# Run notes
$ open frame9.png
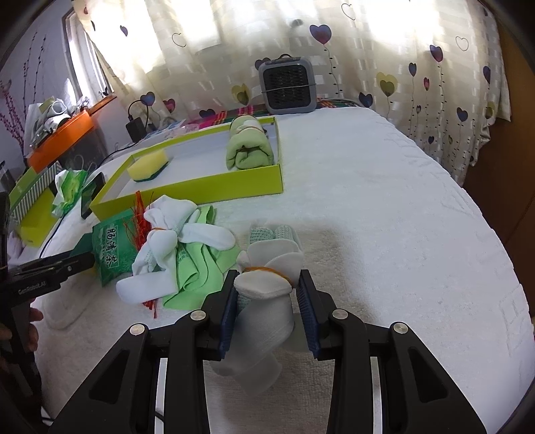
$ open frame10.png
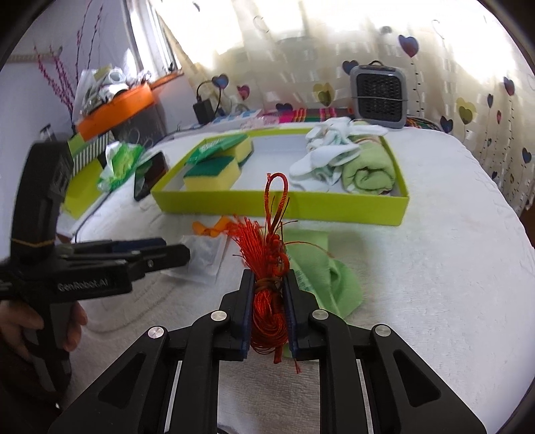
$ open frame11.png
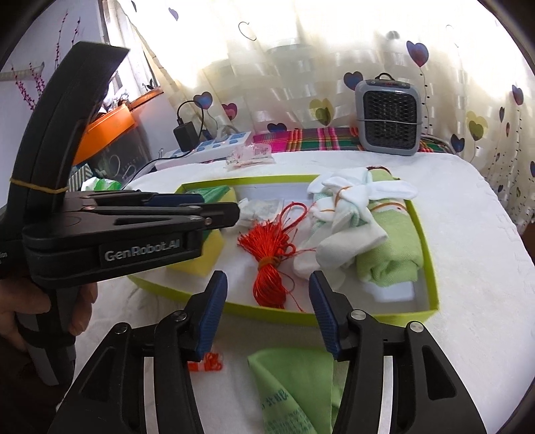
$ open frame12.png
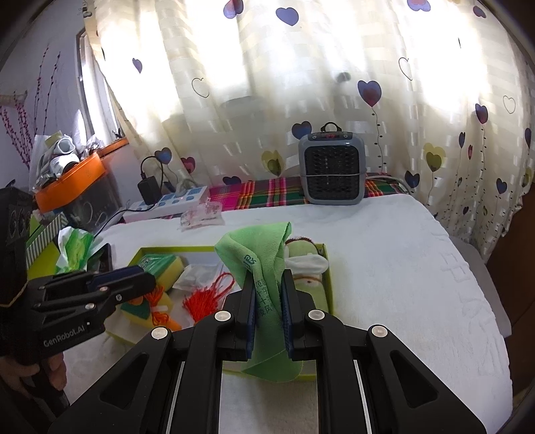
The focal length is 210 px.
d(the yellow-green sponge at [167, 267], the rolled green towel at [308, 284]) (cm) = 17.4
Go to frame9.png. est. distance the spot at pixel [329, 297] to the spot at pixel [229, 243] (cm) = 9.4
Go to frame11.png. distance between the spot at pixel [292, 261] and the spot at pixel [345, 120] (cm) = 39.1
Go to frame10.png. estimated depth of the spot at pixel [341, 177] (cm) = 20.2
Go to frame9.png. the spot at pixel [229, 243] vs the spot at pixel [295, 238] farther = spot at pixel [229, 243]
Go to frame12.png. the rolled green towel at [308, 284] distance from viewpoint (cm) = 17.9
